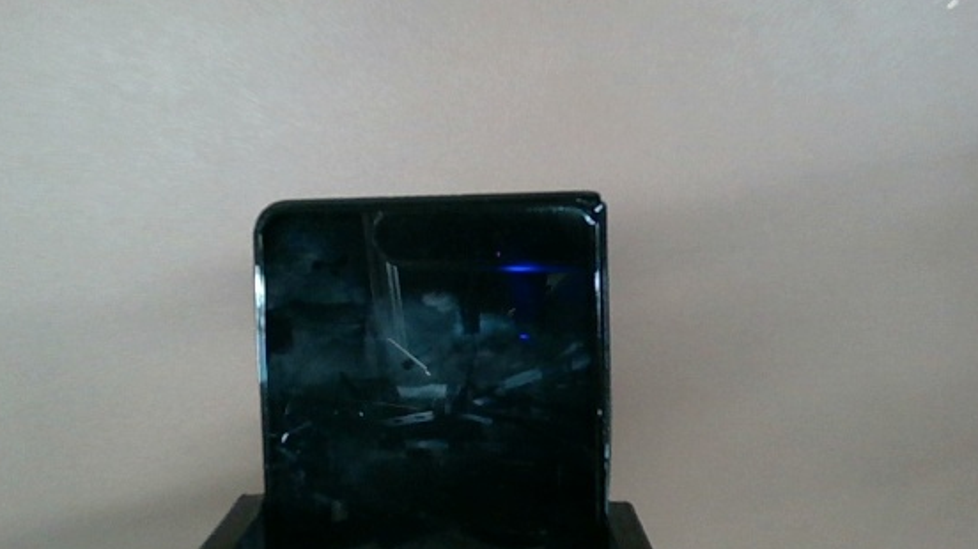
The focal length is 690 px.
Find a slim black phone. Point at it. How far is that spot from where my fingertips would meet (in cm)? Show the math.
Where the fingertips would meet: at (435, 525), depth ≈ 16.4 cm
Slim black phone: at (434, 374), depth ≈ 13.2 cm
Ahead = object depth − fingertip depth = 13.2 − 16.4 = -3.2 cm
Right of the fingertips ≈ 0.2 cm
Down from the fingertips ≈ -4.1 cm
Distance = √(ahead² + right² + down²) = √((-3.2)² + 0.2² + (-4.1)²) = 5.2 cm
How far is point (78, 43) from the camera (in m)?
0.25
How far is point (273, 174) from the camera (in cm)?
27.4
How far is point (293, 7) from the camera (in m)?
0.27
